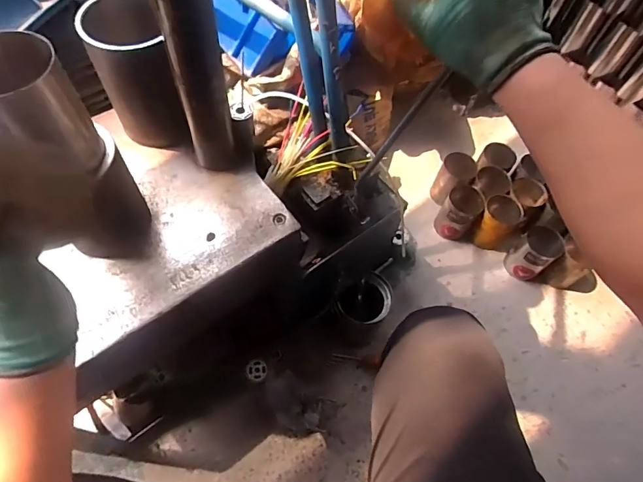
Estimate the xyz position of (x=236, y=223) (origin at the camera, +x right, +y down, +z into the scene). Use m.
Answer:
(-0.126, -0.027, 0.643)

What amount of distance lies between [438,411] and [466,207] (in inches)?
29.77

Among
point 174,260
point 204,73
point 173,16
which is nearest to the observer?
point 173,16

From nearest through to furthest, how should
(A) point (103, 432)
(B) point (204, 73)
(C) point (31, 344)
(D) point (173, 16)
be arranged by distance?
(C) point (31, 344) < (D) point (173, 16) < (B) point (204, 73) < (A) point (103, 432)

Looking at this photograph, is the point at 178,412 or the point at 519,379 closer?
the point at 178,412

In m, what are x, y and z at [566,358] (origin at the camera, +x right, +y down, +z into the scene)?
(0.570, 0.274, 1.003)

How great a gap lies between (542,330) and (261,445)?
70.0 centimetres

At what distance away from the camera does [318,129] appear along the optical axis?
2.481 ft

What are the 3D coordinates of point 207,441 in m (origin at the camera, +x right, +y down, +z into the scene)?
(-0.234, 0.411, 0.887)

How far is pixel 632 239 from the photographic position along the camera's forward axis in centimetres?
33.7

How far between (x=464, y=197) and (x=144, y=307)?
86.6 cm

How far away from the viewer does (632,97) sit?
1312mm

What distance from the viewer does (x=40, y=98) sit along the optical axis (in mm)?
412

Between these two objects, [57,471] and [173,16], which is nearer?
[57,471]

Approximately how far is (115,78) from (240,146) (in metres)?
0.20

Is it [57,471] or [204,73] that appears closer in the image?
[57,471]

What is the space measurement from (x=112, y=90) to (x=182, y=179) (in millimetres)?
158

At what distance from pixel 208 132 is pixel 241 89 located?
0.27 m

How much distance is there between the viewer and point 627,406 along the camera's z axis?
93.1 centimetres

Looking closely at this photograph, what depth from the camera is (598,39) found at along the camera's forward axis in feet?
4.29

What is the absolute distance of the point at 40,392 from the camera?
317mm

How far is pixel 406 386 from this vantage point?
51.3 centimetres

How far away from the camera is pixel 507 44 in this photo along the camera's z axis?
350 millimetres
